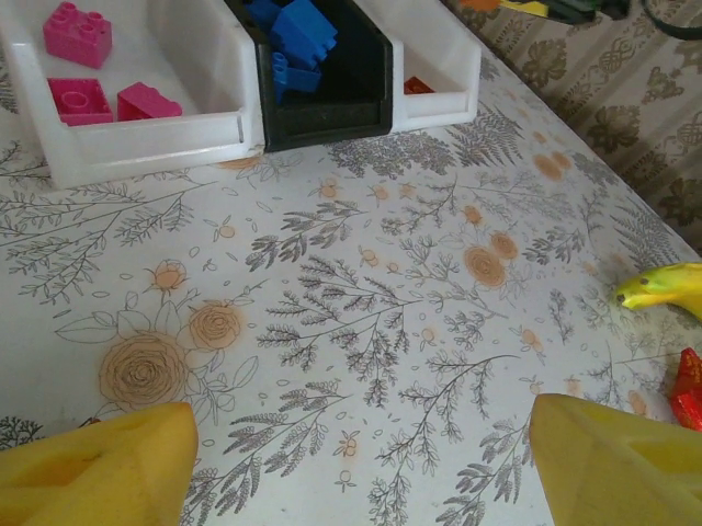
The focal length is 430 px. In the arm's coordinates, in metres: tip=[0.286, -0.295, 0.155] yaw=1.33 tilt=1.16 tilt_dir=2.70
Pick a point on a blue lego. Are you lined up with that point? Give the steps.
Blue lego: at (301, 33)
Spot straight below the gripper: (242, 510)
Error right in the picture: about -0.017 m (measured parallel to the ground, though from here the point appears right of the landing spot)
Error up in the picture: about 0.314 m
Picture right, in the arm's axes = (cos(yaw), sin(yaw)) = (cos(1.33), sin(1.33)) = (0.238, 0.971)
Picture up, in the arm's axes = (-sin(yaw), cos(yaw)) = (-0.971, 0.238)
Move = error right * picture right + error up * picture up = -0.017 * (0.238, 0.971) + 0.314 * (-0.971, 0.238) = (-0.309, 0.058) m
New position = tip + move = (0.286, -0.295) + (-0.309, 0.058) = (-0.023, -0.237) m
Distance to move = sqrt((-0.309)^2 + 0.058^2) = 0.314 m
Lined up (within 0.02 m)? 0.314 >= 0.02, so no
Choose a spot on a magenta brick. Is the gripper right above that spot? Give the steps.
Magenta brick: at (139, 101)
Spot straight below the gripper: (242, 510)
Error right in the picture: about -0.101 m
Error up in the picture: about 0.204 m
Picture right, in the arm's axes = (cos(yaw), sin(yaw)) = (cos(1.33), sin(1.33)) = (0.238, 0.971)
Picture up, in the arm's axes = (-sin(yaw), cos(yaw)) = (-0.971, 0.238)
Move = error right * picture right + error up * picture up = -0.101 * (0.238, 0.971) + 0.204 * (-0.971, 0.238) = (-0.222, -0.050) m
New position = tip + move = (0.286, -0.295) + (-0.222, -0.050) = (0.064, -0.345) m
Distance to move = sqrt((-0.222)^2 + (-0.050)^2) = 0.228 m
Lined up (within 0.02 m)? 0.228 >= 0.02, so no
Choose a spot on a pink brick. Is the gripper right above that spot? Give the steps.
Pink brick: at (77, 35)
Spot straight below the gripper: (242, 510)
Error right in the picture: about -0.157 m
Error up in the picture: about 0.261 m
Picture right, in the arm's axes = (cos(yaw), sin(yaw)) = (cos(1.33), sin(1.33)) = (0.238, 0.971)
Picture up, in the arm's axes = (-sin(yaw), cos(yaw)) = (-0.971, 0.238)
Move = error right * picture right + error up * picture up = -0.157 * (0.238, 0.971) + 0.261 * (-0.971, 0.238) = (-0.291, -0.090) m
New position = tip + move = (0.286, -0.295) + (-0.291, -0.090) = (-0.005, -0.385) m
Distance to move = sqrt((-0.291)^2 + (-0.090)^2) = 0.305 m
Lined up (within 0.02 m)? 0.305 >= 0.02, so no
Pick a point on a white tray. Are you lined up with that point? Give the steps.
White tray: at (187, 48)
Spot straight below the gripper: (242, 510)
Error right in the picture: about -0.090 m
Error up in the picture: about 0.270 m
Picture right, in the arm's axes = (cos(yaw), sin(yaw)) = (cos(1.33), sin(1.33)) = (0.238, 0.971)
Picture up, in the arm's axes = (-sin(yaw), cos(yaw)) = (-0.971, 0.238)
Move = error right * picture right + error up * picture up = -0.090 * (0.238, 0.971) + 0.270 * (-0.971, 0.238) = (-0.284, -0.023) m
New position = tip + move = (0.286, -0.295) + (-0.284, -0.023) = (0.002, -0.318) m
Distance to move = sqrt((-0.284)^2 + (-0.023)^2) = 0.285 m
Lined up (within 0.02 m)? 0.285 >= 0.02, so no
